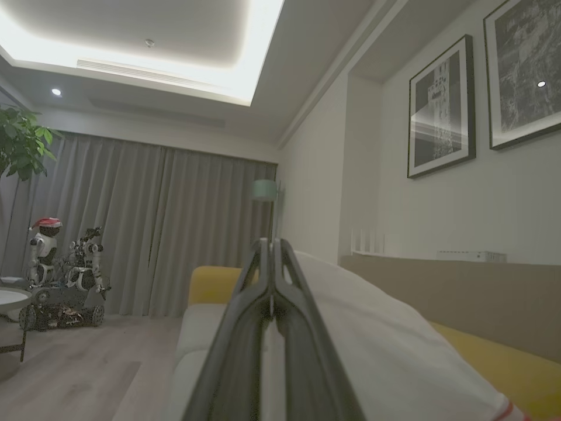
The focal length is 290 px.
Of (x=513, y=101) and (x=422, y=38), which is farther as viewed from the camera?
(x=422, y=38)

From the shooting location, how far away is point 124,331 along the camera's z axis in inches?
100.28

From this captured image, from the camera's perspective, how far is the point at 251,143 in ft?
12.514

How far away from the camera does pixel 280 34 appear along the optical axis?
207.6 cm

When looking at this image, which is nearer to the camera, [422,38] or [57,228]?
[422,38]

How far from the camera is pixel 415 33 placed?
1.642 m

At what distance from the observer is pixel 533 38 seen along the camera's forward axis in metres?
1.063

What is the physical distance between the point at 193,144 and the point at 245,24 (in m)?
1.787

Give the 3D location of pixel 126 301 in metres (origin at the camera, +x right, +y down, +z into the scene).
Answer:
(-1.781, 1.051, 3.165)

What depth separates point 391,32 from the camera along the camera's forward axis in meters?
1.661

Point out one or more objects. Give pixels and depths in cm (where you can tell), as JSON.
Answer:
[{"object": "white sleeve", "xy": [380, 351]}, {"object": "potted plant", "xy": [0, 140], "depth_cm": 227.1}]

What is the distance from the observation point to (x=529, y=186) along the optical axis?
3.421 feet

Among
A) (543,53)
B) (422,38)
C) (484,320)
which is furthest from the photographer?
(422,38)

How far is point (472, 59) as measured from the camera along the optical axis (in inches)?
53.40

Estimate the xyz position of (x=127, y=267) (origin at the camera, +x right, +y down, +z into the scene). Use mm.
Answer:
(-1786, 665, 3223)

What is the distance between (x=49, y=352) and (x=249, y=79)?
2746 millimetres

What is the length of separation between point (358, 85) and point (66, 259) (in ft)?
10.318

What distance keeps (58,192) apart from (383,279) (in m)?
3.572
